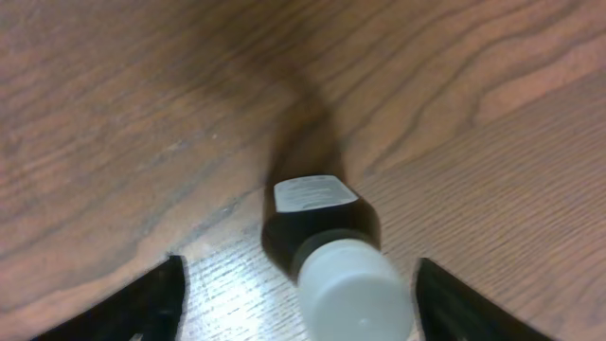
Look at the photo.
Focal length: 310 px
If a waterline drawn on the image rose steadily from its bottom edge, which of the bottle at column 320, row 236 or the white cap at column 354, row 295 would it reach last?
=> The bottle
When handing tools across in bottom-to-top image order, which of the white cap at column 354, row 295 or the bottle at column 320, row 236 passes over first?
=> The white cap
